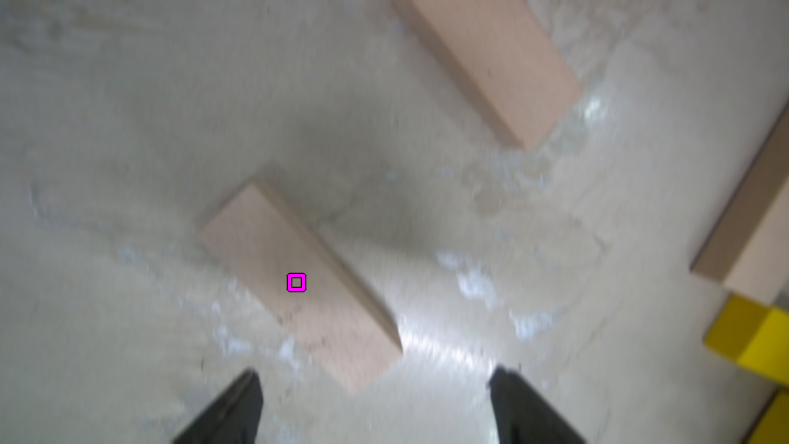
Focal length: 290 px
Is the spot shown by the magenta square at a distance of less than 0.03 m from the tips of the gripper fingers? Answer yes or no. no
